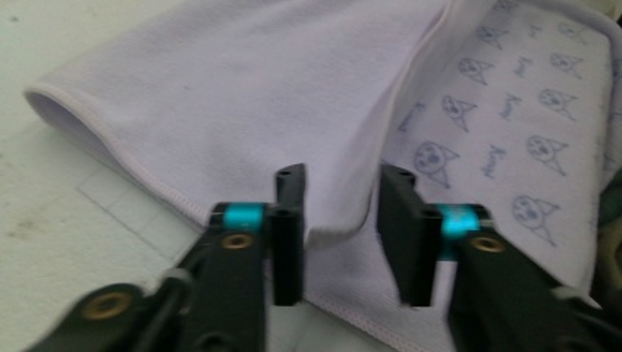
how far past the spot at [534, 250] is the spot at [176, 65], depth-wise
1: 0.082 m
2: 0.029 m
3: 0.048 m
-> 3
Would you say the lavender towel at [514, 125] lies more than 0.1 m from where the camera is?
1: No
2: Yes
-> 2
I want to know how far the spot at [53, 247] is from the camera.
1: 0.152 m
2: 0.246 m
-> 1
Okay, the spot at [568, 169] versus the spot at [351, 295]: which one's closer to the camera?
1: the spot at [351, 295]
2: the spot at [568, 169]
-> 1
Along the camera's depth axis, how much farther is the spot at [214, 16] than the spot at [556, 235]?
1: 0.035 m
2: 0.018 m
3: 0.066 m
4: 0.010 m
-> 3
